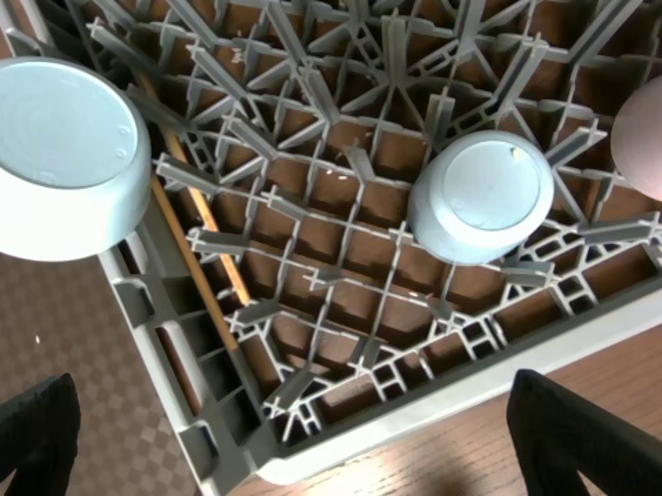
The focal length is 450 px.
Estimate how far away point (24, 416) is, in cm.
7.5
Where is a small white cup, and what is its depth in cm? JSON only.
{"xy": [483, 192], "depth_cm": 21.3}
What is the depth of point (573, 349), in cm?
26.9
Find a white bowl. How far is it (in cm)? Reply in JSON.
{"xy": [39, 160], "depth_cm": 22.4}
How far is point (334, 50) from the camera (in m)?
0.334
